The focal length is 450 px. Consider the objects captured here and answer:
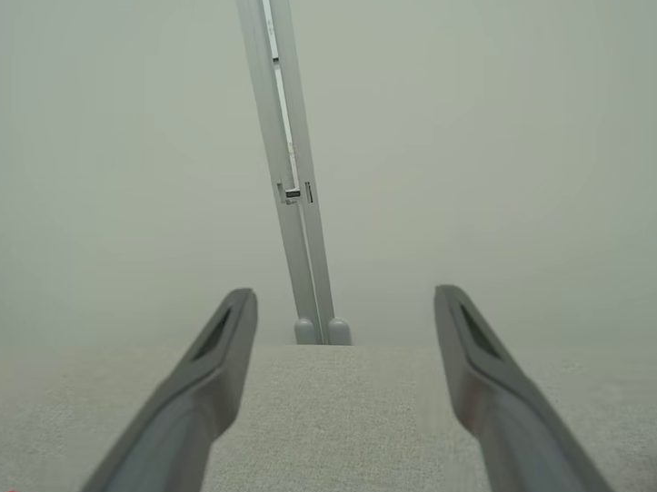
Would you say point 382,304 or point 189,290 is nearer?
point 382,304

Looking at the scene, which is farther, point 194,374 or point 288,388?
point 288,388

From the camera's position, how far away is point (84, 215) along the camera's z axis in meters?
0.92

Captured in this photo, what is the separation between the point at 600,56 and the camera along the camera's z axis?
60.6cm

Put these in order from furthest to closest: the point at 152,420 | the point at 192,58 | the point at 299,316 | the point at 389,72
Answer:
the point at 299,316 → the point at 192,58 → the point at 389,72 → the point at 152,420

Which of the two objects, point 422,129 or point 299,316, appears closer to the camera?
point 422,129

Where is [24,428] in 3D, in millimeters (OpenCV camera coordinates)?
(-303, 182, 430)

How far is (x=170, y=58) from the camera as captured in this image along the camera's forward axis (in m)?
0.76

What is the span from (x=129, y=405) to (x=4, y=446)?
11.6cm

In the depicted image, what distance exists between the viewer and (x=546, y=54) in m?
0.62

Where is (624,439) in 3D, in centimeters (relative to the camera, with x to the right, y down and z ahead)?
(21.9, 14.3, 32.1)

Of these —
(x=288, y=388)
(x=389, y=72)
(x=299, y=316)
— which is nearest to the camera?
(x=288, y=388)

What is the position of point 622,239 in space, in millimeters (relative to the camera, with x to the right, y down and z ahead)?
(443, -10, 671)

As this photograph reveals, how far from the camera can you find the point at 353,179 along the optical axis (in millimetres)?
748

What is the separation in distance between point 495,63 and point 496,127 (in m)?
0.09

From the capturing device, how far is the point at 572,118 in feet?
2.09

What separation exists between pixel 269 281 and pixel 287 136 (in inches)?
10.87

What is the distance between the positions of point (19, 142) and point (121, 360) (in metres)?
0.61

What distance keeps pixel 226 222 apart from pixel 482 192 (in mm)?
454

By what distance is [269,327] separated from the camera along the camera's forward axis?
89.1 cm

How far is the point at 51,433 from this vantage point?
417mm

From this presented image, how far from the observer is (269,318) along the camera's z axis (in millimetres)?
886

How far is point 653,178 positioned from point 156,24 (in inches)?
31.54
